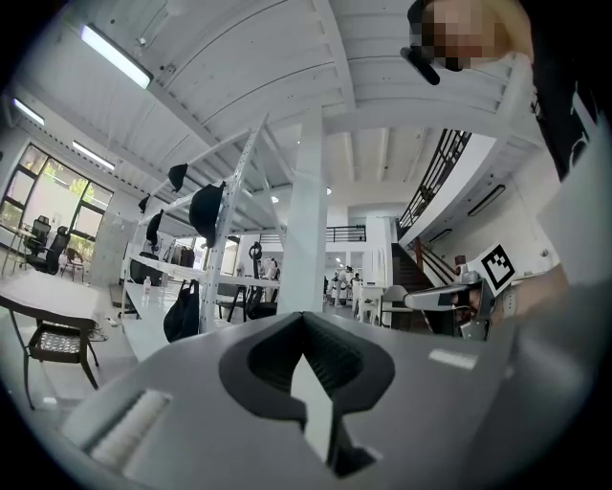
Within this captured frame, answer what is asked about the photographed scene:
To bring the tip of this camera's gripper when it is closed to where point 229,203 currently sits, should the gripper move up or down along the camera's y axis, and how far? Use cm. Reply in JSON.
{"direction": "up", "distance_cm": 21.1}

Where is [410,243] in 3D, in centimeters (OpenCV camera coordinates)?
(395.0, 1.9, 459.8)

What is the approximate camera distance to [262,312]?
4.705ft

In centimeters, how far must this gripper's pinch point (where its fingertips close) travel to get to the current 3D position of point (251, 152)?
75.8

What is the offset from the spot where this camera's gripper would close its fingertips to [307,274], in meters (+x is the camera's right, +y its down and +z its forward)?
(0.015, 0.122, 0.690)

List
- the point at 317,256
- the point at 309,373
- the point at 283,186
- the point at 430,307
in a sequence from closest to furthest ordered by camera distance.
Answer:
the point at 430,307 → the point at 309,373 → the point at 317,256 → the point at 283,186

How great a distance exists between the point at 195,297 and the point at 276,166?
3.337 feet

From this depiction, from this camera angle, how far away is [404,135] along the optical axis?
367.7cm

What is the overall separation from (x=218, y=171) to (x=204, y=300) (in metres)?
1.11

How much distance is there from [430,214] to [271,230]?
4.15m

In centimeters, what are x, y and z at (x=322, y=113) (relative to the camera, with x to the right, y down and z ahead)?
(21.5, -143.9, 127.4)

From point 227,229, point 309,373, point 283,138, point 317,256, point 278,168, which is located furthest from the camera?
point 283,138

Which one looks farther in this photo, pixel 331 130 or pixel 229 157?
pixel 331 130

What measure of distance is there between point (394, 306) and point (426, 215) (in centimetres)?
289.1

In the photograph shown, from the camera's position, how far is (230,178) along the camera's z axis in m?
0.57

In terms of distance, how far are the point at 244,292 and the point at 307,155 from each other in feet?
4.96

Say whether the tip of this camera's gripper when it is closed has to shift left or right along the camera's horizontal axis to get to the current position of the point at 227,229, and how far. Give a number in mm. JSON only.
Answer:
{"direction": "left", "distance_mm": 295}

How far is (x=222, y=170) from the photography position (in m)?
1.06

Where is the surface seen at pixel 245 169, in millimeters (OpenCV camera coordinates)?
(-261, -330, 584)

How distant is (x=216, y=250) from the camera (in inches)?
18.79

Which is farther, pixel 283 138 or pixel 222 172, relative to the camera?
pixel 283 138

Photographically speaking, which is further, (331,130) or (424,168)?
(424,168)

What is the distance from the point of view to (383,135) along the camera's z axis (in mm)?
3860

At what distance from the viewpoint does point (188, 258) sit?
4.20 m

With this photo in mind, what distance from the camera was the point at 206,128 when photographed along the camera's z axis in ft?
4.94

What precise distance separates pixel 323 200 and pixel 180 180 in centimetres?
110.8

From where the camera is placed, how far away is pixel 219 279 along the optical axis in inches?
18.58
